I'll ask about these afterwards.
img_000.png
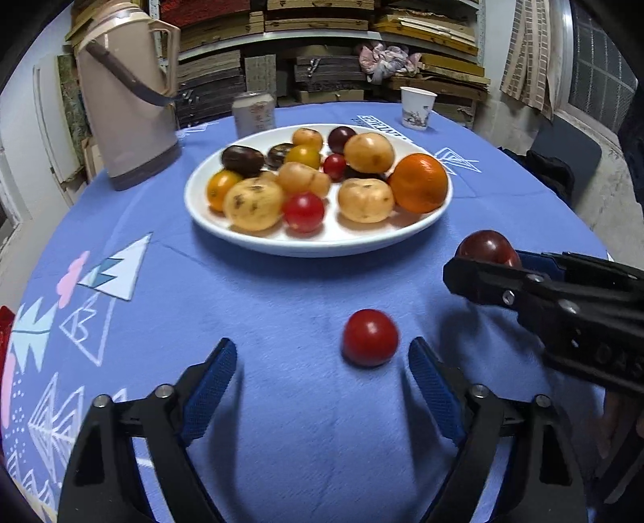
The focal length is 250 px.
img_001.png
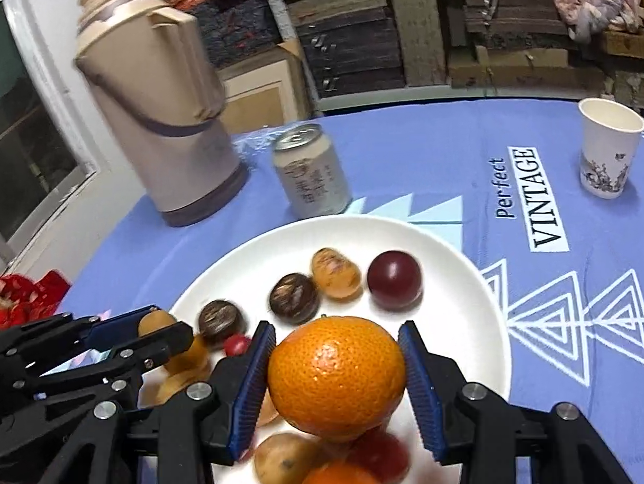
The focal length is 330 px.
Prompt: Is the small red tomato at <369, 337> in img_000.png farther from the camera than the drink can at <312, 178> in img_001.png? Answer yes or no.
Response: no

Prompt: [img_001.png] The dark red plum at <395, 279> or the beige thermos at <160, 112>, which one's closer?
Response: the dark red plum

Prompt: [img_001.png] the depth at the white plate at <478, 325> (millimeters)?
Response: about 183 millimeters

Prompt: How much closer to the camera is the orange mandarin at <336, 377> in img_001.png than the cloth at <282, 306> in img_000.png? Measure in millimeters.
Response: 67 millimeters

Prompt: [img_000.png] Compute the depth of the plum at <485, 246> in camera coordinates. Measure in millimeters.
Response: about 101 millimeters

